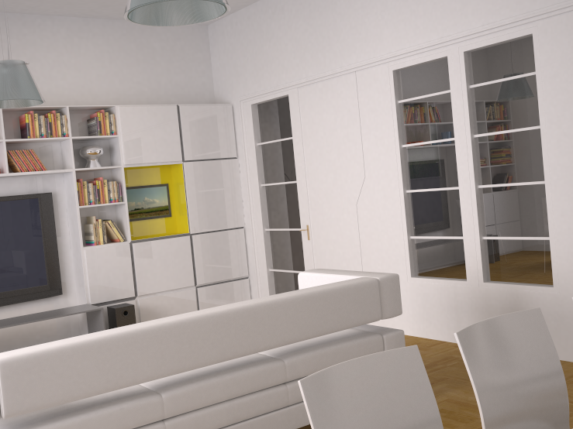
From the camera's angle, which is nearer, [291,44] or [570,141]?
[570,141]

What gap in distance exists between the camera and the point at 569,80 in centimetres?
485

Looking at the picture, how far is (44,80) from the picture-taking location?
7.14 metres

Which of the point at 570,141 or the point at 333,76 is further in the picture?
the point at 333,76

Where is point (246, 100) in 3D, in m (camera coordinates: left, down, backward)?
(0.45, -1.31, -7.86)

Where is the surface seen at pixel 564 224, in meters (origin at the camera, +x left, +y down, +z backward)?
(-1.96, 0.07, -4.99)

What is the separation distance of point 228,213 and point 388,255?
2.36 meters

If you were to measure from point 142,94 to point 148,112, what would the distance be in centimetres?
50

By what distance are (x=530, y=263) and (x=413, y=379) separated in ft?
11.4

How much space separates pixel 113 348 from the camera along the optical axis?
3.13 meters

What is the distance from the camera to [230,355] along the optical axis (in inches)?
139

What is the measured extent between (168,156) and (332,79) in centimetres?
206

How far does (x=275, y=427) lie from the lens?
145 inches

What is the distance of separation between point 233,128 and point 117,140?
147 cm

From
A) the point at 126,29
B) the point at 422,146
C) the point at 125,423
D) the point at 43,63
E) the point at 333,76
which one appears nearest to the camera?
the point at 125,423

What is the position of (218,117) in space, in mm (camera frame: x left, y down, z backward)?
(798, -1137, -7989)

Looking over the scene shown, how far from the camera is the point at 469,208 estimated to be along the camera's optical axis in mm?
5617

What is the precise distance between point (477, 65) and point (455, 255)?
5.10 feet

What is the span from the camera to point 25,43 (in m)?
7.02

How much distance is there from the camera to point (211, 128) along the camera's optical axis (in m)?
7.93

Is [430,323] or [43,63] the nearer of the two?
[430,323]

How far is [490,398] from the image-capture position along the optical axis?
230cm

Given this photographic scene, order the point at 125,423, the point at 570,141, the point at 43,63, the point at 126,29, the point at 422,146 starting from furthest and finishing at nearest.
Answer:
the point at 126,29
the point at 43,63
the point at 422,146
the point at 570,141
the point at 125,423
